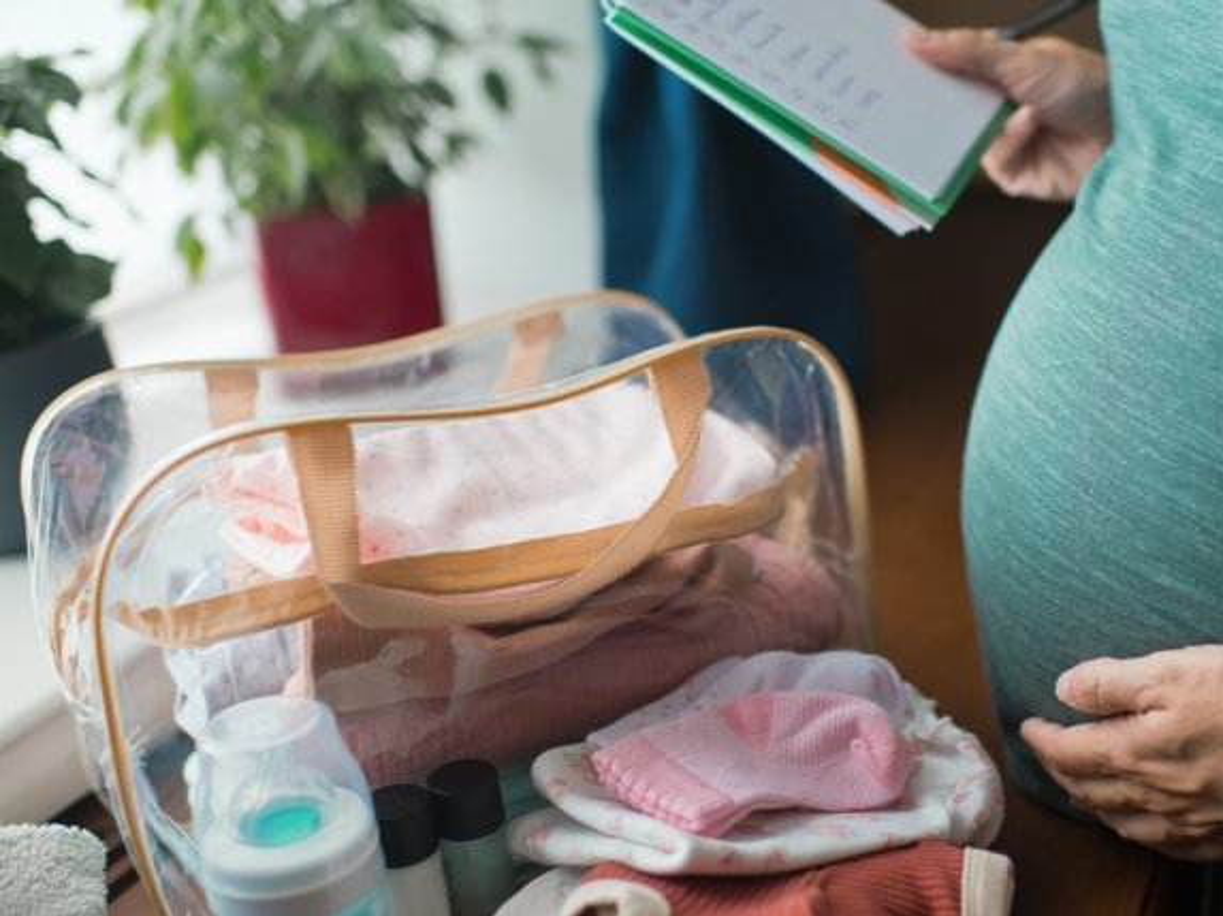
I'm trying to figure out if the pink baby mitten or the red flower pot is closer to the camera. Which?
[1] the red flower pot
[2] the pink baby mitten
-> [2] the pink baby mitten
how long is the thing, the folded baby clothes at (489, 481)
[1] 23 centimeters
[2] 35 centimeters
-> [1] 23 centimeters
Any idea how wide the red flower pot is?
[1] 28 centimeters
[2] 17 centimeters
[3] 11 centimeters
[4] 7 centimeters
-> [3] 11 centimeters
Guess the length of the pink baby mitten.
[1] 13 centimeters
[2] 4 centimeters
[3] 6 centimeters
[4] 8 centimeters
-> [1] 13 centimeters
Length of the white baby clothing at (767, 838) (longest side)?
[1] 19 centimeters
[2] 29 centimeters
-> [1] 19 centimeters
